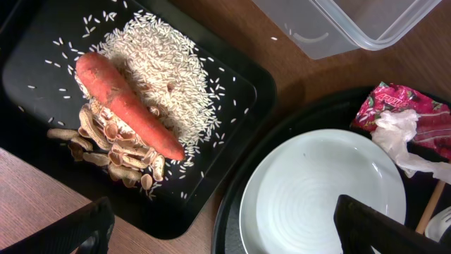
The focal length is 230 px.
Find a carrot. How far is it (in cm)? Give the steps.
Location: (124, 106)
Opposite edges: (81, 55), (170, 158)
Apparent size = √((170 − 81)² + (158 − 55)²) = 136 px
True size ≈ 12.0 cm
Depth = focal length × true size / apparent size = 230 × 12.0 / 136 = 20.3 cm
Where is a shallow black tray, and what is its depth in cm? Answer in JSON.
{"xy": [42, 35], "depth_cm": 22.7}
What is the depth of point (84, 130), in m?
0.235
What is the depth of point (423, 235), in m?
0.276
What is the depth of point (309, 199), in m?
0.264
